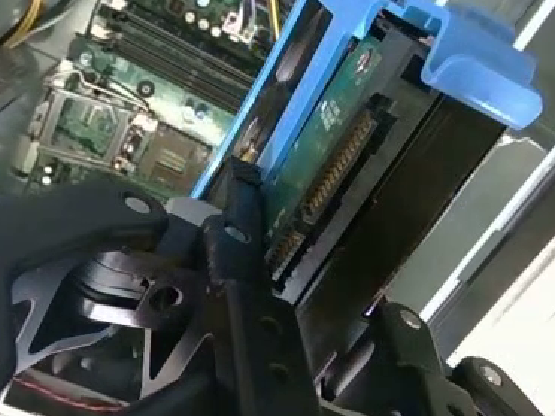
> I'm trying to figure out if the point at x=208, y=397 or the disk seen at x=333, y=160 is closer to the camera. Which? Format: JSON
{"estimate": "point at x=208, y=397"}
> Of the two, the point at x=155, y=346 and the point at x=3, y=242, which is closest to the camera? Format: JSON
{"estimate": "point at x=3, y=242"}
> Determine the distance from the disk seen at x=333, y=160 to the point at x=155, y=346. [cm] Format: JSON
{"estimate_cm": 4.9}
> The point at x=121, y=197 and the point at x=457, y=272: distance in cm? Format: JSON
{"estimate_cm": 22.2}
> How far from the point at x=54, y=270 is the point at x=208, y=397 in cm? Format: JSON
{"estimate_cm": 3.3}
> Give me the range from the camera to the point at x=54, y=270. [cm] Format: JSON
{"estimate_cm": 9.2}
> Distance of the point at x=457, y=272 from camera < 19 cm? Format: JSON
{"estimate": false}
